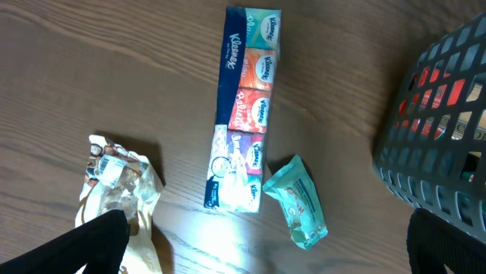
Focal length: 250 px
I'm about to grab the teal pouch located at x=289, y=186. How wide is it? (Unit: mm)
54 millimetres

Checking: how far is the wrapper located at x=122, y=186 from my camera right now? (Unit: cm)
34.1 centimetres

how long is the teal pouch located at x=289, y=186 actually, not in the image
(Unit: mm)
115 millimetres

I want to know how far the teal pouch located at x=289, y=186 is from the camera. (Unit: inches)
13.0 inches

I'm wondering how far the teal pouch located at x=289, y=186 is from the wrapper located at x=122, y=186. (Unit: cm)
23.0 centimetres

